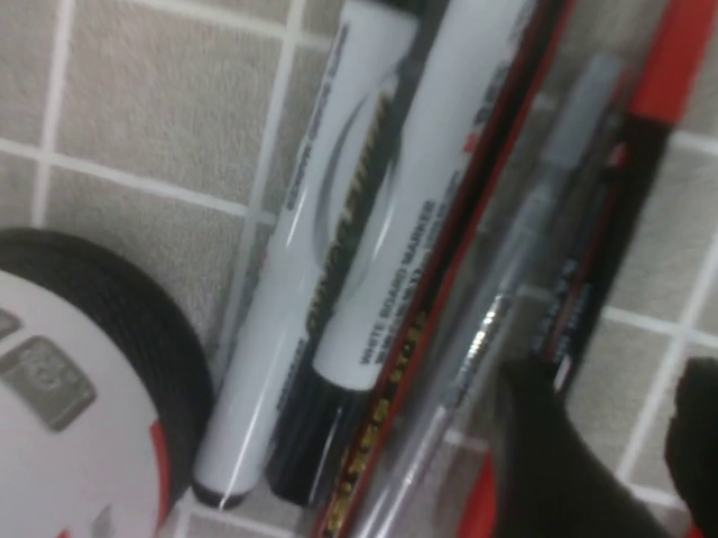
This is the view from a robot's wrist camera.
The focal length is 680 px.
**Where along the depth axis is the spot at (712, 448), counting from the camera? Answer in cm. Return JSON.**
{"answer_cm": 10}

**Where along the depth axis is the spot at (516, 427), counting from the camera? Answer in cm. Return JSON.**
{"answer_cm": 8}

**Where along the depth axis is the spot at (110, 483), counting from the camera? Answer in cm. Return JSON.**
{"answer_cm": 12}

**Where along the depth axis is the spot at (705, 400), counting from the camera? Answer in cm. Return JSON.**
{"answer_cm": 11}

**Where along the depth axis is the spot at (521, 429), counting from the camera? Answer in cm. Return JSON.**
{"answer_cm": 8}

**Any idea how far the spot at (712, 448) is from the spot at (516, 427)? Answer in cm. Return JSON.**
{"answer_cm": 4}

